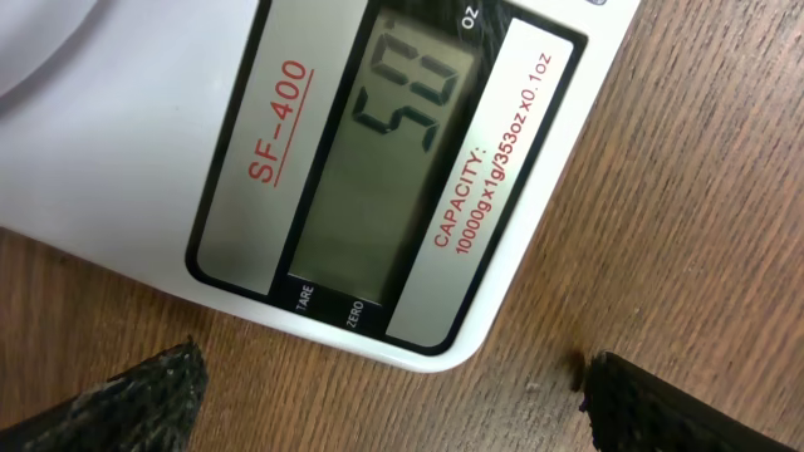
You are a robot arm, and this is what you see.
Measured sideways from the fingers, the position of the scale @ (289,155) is 2.0 centimetres to the left.
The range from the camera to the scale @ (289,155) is 7.4 centimetres.
